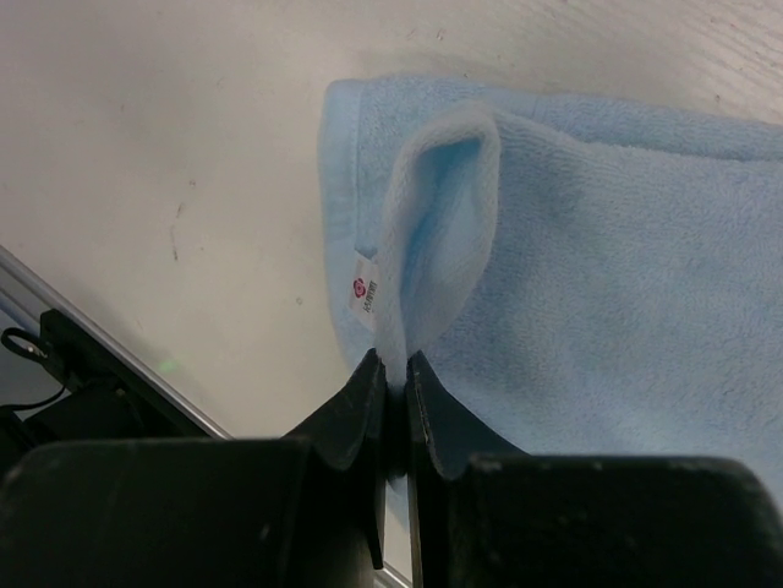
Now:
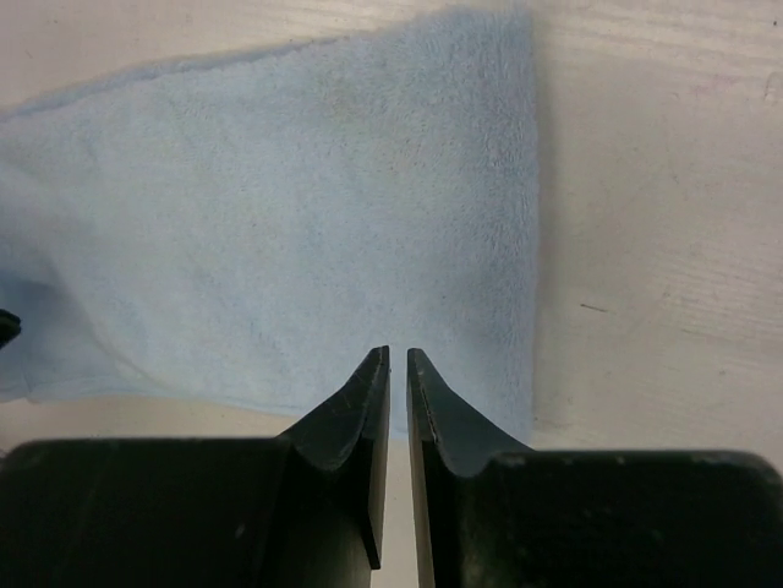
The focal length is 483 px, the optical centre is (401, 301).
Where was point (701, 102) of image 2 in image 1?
out of view
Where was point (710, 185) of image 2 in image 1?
out of view
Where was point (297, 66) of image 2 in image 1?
out of view
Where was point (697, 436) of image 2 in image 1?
out of view
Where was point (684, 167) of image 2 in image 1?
out of view
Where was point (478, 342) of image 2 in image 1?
out of view
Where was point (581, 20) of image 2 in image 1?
out of view
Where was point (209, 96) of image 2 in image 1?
out of view
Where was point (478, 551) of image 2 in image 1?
on the gripper
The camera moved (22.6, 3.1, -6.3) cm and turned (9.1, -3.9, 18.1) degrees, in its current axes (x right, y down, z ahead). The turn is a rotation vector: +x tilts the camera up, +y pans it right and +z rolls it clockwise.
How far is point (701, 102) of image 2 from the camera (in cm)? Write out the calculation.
In image 1: out of view, so can't triangulate
Estimated depth ≈ 15.2 cm
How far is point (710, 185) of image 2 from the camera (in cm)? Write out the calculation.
In image 1: out of view, so can't triangulate
Estimated depth ≈ 15.9 cm
